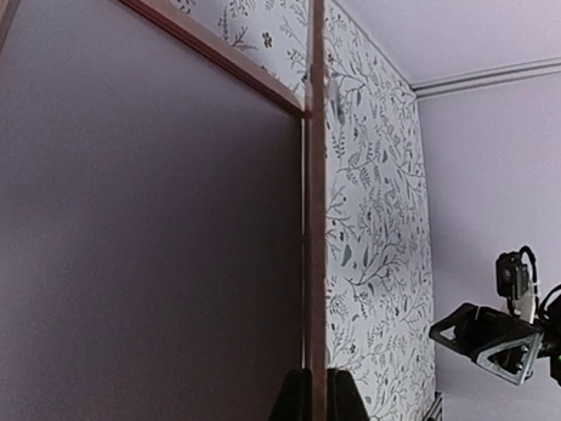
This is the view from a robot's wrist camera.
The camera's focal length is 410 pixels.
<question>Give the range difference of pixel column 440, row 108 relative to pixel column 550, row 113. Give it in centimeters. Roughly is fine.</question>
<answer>14</answer>
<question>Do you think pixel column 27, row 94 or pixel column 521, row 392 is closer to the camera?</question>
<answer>pixel column 27, row 94</answer>
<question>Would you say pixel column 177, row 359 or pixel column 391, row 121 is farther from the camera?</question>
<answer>pixel column 391, row 121</answer>
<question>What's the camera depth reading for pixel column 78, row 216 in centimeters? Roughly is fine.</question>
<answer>21</answer>
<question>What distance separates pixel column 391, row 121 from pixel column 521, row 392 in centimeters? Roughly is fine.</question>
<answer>67</answer>
